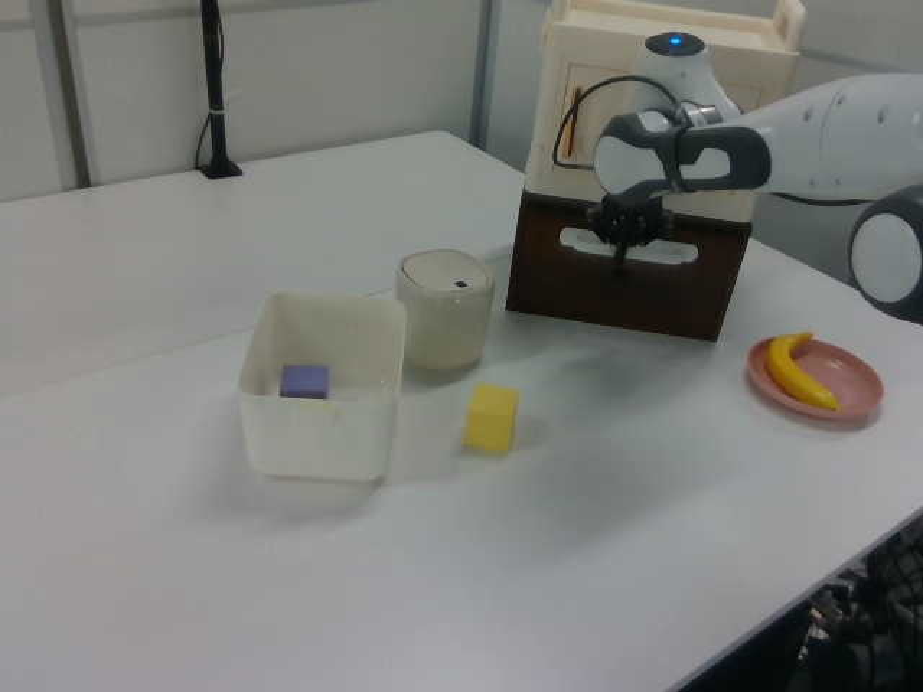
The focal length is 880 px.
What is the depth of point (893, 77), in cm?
73.6
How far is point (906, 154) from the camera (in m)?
0.696
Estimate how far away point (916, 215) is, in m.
0.636
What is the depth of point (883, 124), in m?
0.709
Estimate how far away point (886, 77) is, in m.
0.742
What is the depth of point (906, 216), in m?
0.640
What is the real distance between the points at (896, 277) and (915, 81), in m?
0.183
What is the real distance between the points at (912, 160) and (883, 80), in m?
0.088
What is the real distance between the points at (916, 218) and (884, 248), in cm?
3.0
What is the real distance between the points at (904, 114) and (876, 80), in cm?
6.5
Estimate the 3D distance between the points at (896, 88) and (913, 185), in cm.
8.0
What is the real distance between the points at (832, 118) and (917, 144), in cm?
8.6
